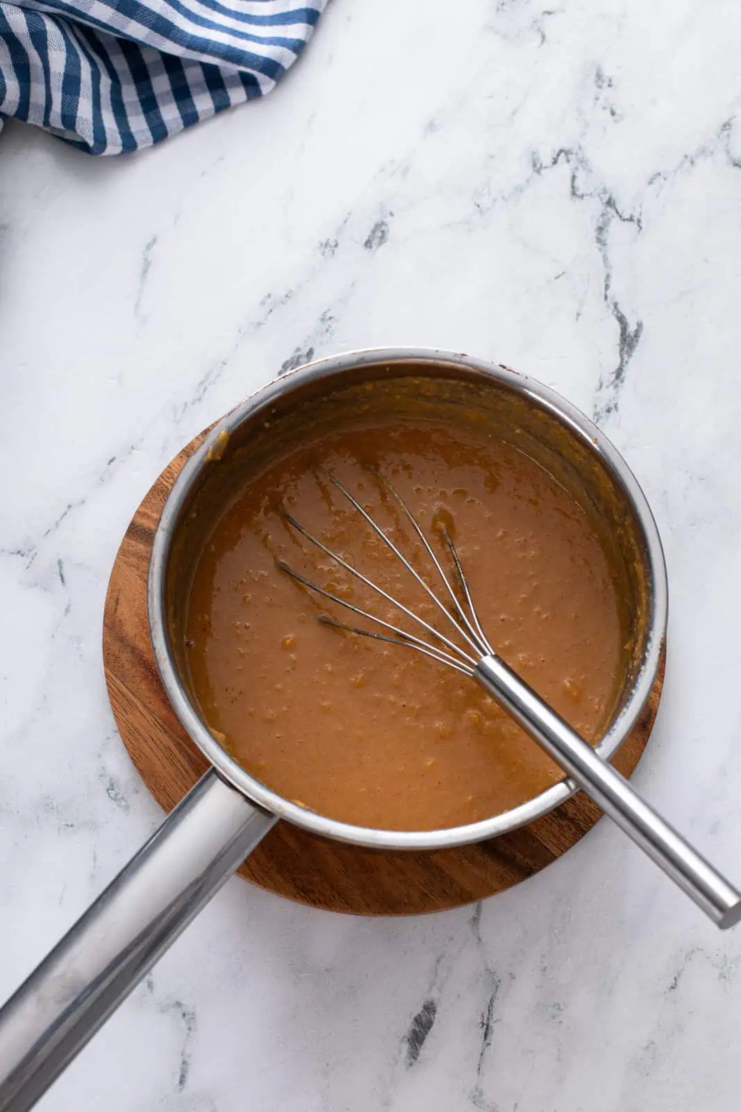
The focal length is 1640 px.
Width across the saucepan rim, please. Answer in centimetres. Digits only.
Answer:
17.9
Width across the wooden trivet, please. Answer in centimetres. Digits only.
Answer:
18.2
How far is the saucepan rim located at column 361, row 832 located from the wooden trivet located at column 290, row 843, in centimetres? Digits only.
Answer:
7.7
